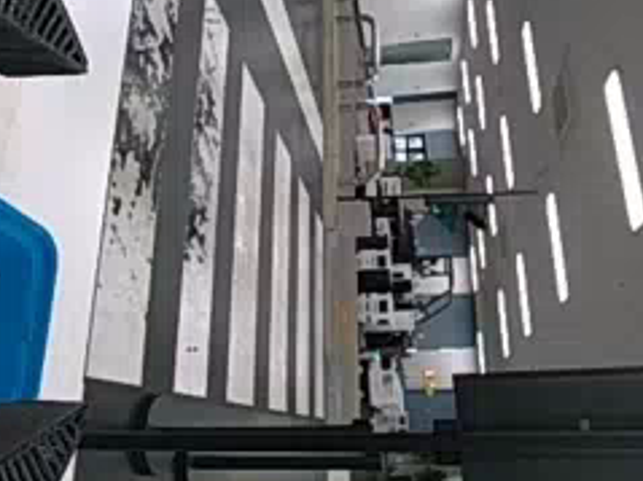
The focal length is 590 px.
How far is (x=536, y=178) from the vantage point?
7.69 meters

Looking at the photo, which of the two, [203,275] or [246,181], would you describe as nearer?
[203,275]

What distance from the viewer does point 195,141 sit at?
297.8 centimetres

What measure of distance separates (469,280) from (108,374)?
8.87m

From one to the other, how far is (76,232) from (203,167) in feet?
8.39

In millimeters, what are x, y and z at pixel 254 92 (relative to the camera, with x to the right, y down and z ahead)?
(-493, -1077, 4217)

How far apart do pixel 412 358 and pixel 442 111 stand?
4379 millimetres

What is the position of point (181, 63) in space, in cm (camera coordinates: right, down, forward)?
(-69.7, -88.4, 286.3)

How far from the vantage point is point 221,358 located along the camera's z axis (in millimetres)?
3230

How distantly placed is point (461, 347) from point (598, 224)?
539.0cm

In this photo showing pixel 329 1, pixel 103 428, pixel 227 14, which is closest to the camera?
pixel 103 428

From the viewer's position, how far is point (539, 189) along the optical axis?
754.9 centimetres

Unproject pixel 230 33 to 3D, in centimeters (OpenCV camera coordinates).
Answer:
(-58.7, -132.4, 368.7)

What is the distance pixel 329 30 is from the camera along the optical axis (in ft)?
25.64

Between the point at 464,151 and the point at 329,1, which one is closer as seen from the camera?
the point at 329,1

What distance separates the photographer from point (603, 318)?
17.503 ft

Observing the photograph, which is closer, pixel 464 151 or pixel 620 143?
pixel 620 143

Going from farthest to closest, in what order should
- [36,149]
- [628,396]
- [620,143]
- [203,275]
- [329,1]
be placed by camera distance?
[329,1] > [620,143] > [203,275] > [628,396] > [36,149]

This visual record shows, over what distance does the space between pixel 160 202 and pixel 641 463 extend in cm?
196.6

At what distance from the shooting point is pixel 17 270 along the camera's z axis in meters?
0.40

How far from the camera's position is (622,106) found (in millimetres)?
4577

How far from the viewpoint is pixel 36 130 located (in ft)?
1.70

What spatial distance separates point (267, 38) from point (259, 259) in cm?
187.1
